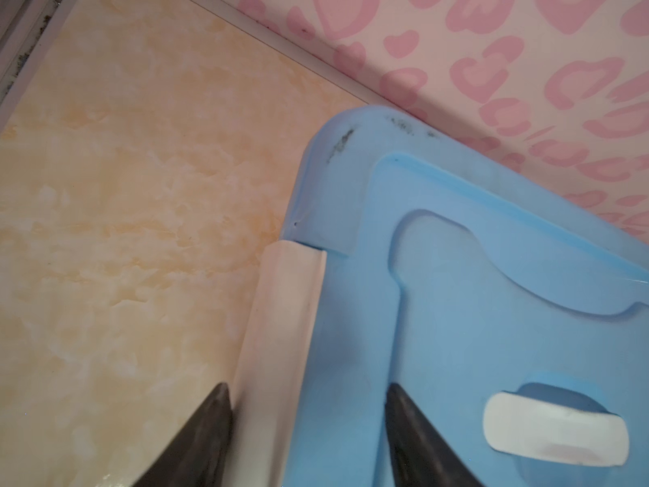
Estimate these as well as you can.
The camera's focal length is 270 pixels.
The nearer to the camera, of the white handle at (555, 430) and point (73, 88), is the white handle at (555, 430).
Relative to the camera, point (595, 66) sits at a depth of 11.7 in.
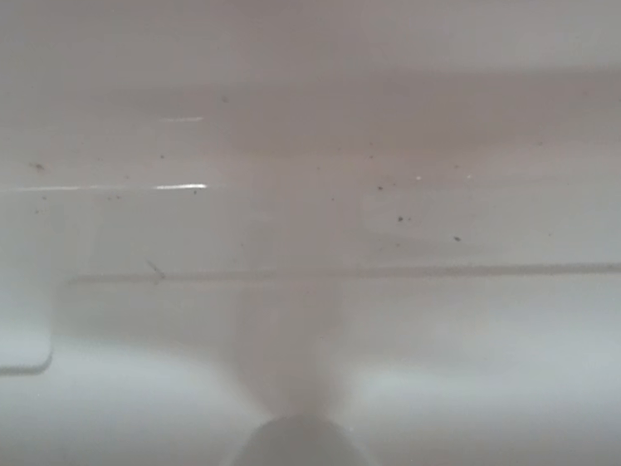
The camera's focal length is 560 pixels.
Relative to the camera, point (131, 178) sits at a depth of 4.9 in.
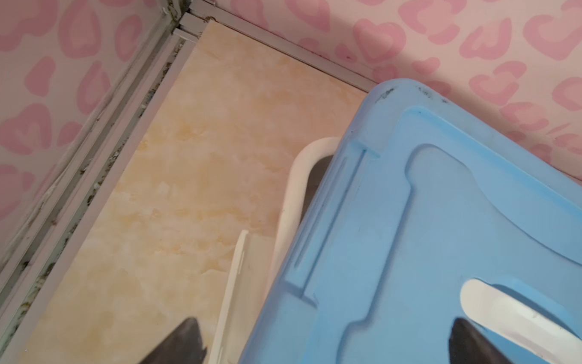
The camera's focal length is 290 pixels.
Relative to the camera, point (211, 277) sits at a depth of 13.2 in.
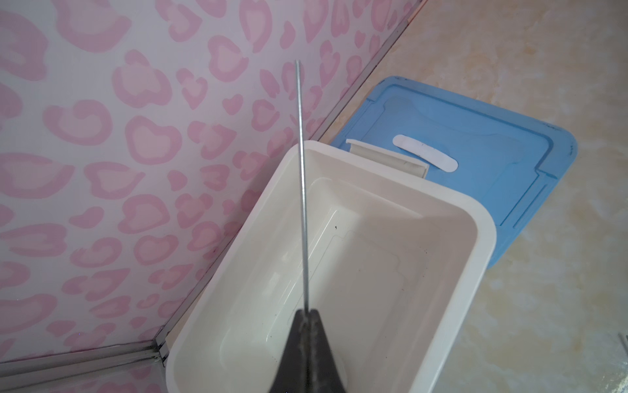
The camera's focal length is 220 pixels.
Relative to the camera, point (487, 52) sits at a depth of 16.5 in.
